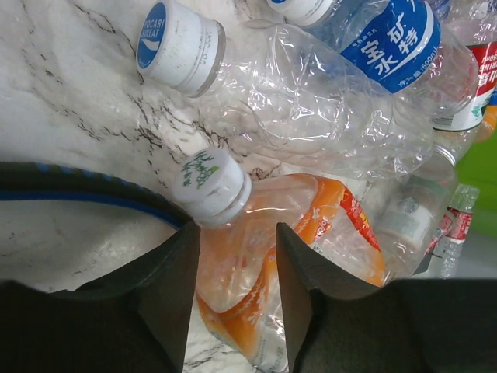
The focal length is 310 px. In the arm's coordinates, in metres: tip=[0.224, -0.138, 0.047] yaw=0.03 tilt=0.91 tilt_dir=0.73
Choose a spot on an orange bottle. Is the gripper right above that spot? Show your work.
Orange bottle: at (238, 211)
Where the gripper would land: (237, 228)
Gap right in the picture: about -0.005 m
Gap up in the picture: about 0.012 m
Picture right, in the arm's axes = (cos(yaw), sin(yaw)) = (cos(0.03), sin(0.03)) = (1.000, 0.030)
Picture up, in the arm's axes = (-sin(yaw), cos(yaw)) = (-0.030, 1.000)
Move = gap right * picture right + gap up * picture up = -0.005 * (1.000, 0.030) + 0.012 * (-0.030, 1.000) = (-0.005, 0.012) m
New position = tip + move = (0.224, -0.138) + (-0.005, 0.012) = (0.219, -0.126) m
Distance to move = sqrt((-0.005)^2 + 0.012^2) = 0.013 m
Lined up (within 0.02 m)? 0.013 < 0.02, so yes
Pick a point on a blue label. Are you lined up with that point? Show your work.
Blue label: at (397, 46)
Where the gripper would land: (237, 228)
Gap right in the picture: about 0.106 m
Gap up in the picture: about 0.088 m
Picture right, in the arm's axes = (cos(yaw), sin(yaw)) = (cos(0.03), sin(0.03)) = (1.000, 0.030)
Picture up, in the arm's axes = (-sin(yaw), cos(yaw)) = (-0.030, 1.000)
Move = gap right * picture right + gap up * picture up = 0.106 * (1.000, 0.030) + 0.088 * (-0.030, 1.000) = (0.103, 0.091) m
New position = tip + move = (0.224, -0.138) + (0.103, 0.091) = (0.327, -0.047) m
Distance to move = sqrt(0.103^2 + 0.091^2) = 0.137 m
Lined up (within 0.02 m)? 0.137 >= 0.02, so no
